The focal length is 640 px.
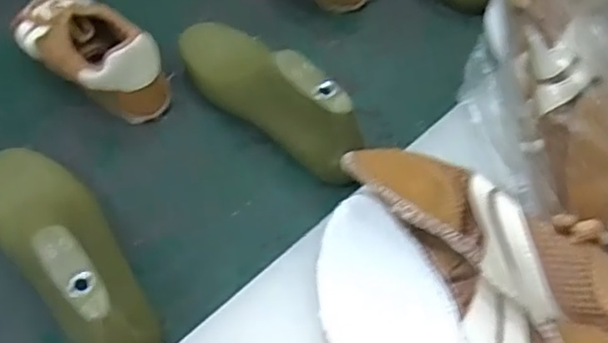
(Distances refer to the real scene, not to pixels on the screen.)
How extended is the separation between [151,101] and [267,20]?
0.159 meters

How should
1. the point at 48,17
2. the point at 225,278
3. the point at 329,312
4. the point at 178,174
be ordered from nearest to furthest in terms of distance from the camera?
the point at 329,312
the point at 225,278
the point at 178,174
the point at 48,17

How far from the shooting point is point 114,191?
1.824ft

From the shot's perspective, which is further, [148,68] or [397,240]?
[148,68]

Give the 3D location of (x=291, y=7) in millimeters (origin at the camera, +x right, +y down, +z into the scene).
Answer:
(-14, -176, 691)

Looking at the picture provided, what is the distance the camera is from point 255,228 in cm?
52.5

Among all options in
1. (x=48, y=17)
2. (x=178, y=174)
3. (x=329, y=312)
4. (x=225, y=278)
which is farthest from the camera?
(x=48, y=17)

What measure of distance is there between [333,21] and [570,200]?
1.228ft

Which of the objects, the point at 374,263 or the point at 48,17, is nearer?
the point at 374,263

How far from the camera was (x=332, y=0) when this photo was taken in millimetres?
672

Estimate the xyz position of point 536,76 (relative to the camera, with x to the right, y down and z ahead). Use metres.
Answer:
(0.132, -0.054, 0.365)

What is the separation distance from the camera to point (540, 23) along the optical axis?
35.7 centimetres

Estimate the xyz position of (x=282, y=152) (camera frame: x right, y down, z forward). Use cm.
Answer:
(-1.8, -1.6, 55.6)

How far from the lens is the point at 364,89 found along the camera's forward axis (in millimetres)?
611

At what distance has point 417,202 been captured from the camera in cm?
36.6

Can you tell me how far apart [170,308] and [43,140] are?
23.8cm

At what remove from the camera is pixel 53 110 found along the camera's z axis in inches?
25.32

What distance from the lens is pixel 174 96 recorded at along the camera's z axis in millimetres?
620

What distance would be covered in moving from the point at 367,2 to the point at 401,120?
169mm

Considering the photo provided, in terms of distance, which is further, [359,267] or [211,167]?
[211,167]

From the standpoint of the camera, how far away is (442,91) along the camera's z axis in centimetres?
59.1

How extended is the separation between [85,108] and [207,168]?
162mm

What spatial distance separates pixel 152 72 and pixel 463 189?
341 millimetres
